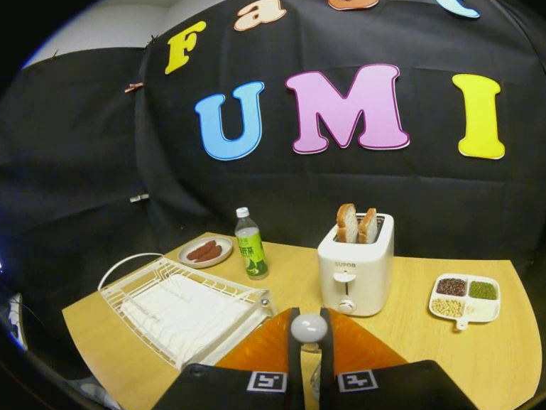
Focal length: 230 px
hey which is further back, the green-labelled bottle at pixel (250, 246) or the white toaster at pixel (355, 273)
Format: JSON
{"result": "green-labelled bottle"}
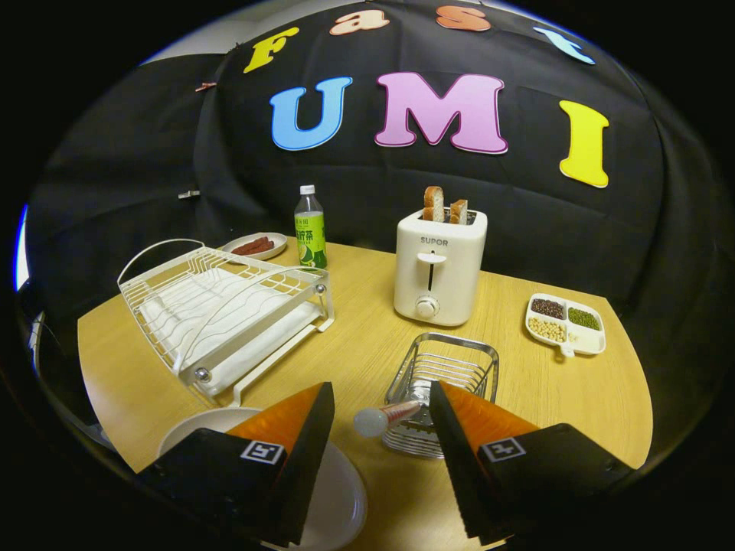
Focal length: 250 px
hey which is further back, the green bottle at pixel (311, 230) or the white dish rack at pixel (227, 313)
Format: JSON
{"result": "green bottle"}
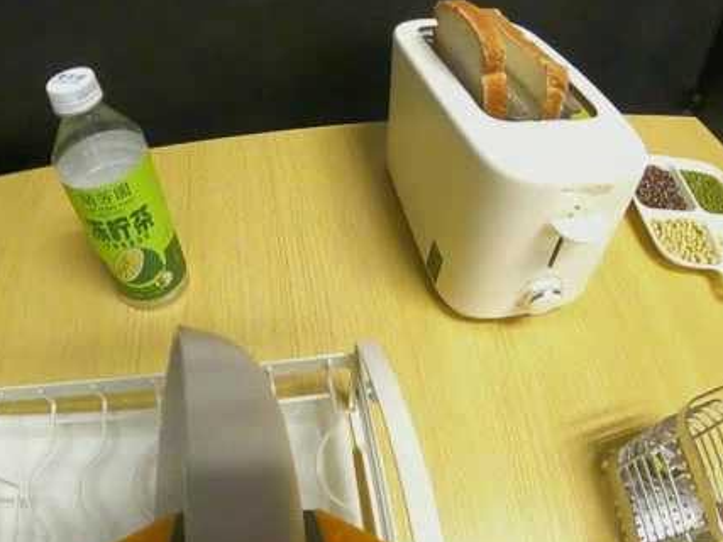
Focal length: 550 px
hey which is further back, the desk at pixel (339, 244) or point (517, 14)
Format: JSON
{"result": "point (517, 14)"}
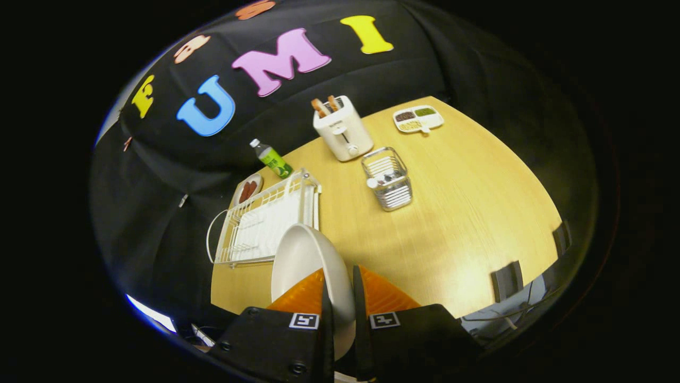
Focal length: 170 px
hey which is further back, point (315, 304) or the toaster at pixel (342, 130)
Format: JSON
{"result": "toaster at pixel (342, 130)"}
